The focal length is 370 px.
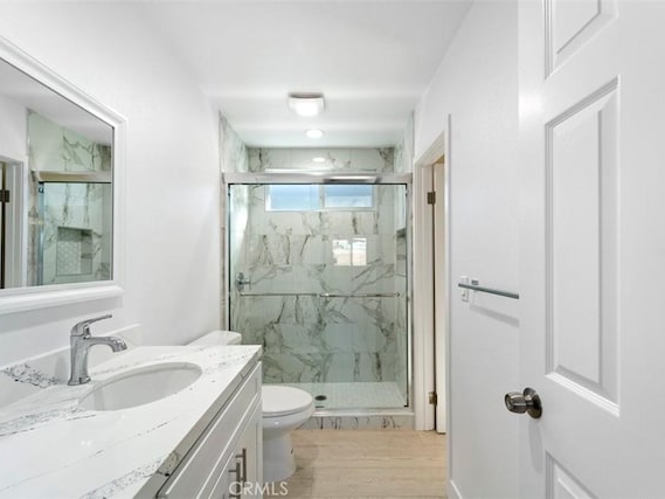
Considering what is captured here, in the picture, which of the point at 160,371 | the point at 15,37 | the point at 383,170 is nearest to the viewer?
the point at 15,37

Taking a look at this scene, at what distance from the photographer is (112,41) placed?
4.67ft

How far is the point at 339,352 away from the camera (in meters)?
3.12

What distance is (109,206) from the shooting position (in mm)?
1371

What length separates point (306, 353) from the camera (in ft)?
10.2

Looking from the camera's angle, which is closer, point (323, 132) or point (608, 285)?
point (608, 285)

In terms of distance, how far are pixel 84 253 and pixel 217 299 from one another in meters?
1.51

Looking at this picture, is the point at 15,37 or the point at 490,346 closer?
the point at 15,37

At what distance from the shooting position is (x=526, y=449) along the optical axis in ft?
2.73

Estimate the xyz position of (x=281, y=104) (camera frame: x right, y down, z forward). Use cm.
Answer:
(-37, -104, 264)

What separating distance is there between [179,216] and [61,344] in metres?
1.00

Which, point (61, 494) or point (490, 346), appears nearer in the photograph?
point (61, 494)

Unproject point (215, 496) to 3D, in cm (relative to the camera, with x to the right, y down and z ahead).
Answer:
(-32, 68, 101)

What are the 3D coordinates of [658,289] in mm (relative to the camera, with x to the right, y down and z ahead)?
(434, 53, 482)

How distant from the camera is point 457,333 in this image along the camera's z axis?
1792 millimetres

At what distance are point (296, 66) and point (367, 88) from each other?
519 millimetres

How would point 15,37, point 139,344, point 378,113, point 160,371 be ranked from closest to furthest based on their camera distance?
point 15,37 < point 160,371 < point 139,344 < point 378,113

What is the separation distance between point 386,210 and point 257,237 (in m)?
1.07

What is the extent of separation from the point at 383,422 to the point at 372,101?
2.31m

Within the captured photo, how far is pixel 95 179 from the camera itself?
131 centimetres

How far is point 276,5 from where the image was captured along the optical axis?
1.61 m

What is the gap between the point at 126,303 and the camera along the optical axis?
1.50 m

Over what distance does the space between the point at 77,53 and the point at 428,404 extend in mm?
2753
